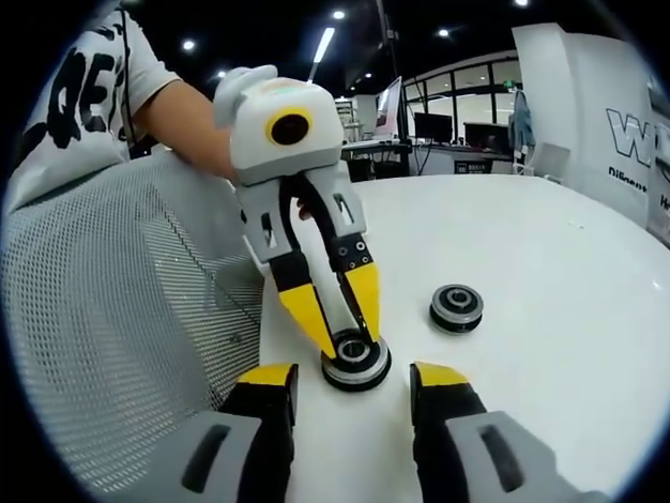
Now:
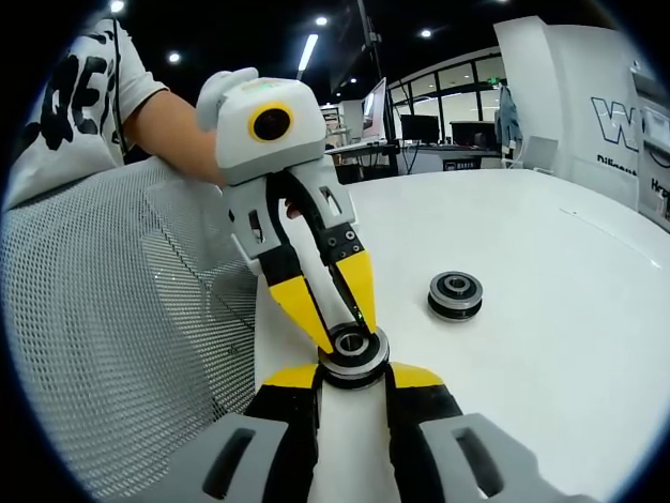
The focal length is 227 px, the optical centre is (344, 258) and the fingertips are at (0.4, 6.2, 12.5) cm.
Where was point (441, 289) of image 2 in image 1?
[443, 302]
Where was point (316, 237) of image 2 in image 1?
[326, 243]
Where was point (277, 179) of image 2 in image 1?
[291, 182]
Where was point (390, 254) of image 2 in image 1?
[396, 261]
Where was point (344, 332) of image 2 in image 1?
[347, 338]
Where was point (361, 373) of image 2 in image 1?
[361, 378]
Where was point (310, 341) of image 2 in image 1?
[314, 345]
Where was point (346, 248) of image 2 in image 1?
[355, 259]
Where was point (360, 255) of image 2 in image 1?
[368, 266]
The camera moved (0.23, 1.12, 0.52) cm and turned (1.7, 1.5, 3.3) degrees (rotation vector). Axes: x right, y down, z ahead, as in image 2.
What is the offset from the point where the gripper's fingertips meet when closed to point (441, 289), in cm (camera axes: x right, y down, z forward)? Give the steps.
Match in image 1: (443, 302)
Lens distortion: too large to triangulate
Depth ~ 15.2 cm
Right of the camera ~ 7.0 cm
Down from the camera ~ 2.3 cm
From the fingertips = (right, down, depth) - fingertips = (7.0, 2.3, 15.2) - (0.4, 6.2, 12.5) = (6.6, -3.9, 2.7) cm
Is that point where the fingertips would close? no
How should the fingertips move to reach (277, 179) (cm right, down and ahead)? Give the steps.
Match in image 1: (291, 182)
Lens distortion: too large to triangulate
Depth ~ 14.6 cm
Right of the camera ~ -4.7 cm
Down from the camera ~ -5.5 cm
From the fingertips = (right, down, depth) - fingertips = (-4.7, -5.5, 14.6) - (0.4, 6.2, 12.5) = (-5.1, -11.7, 2.1) cm
Is that point where the fingertips would close? no
